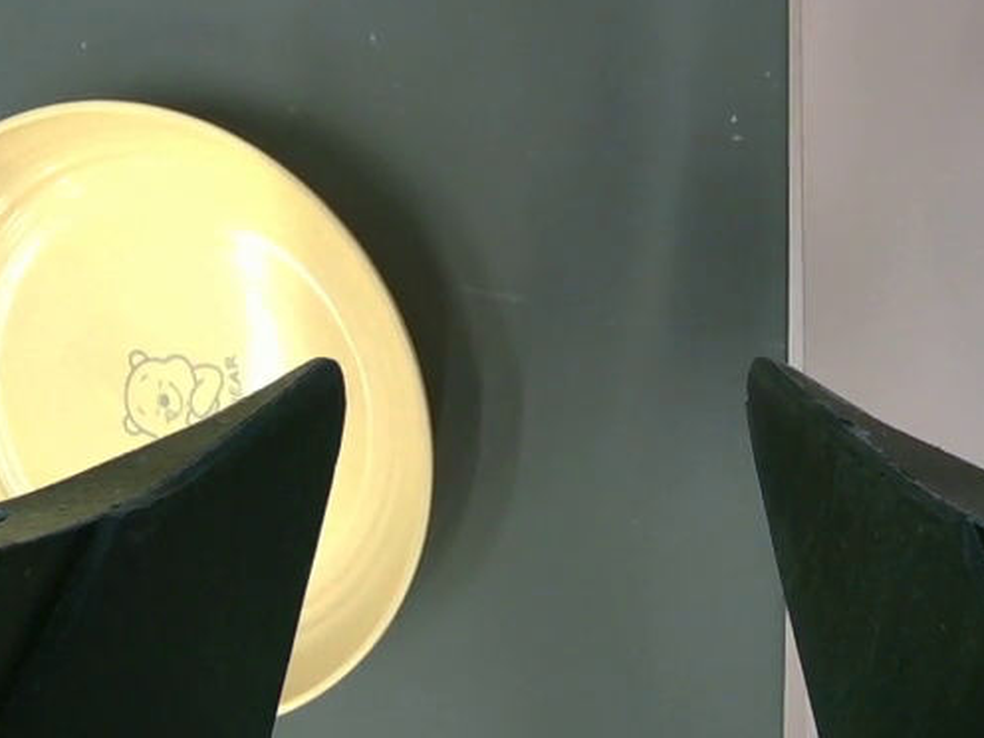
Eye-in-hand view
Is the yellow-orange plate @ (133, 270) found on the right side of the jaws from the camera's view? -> no
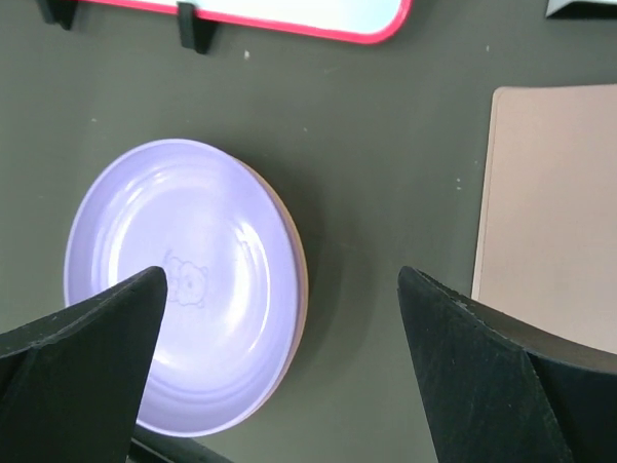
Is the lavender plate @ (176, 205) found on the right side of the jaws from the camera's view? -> no
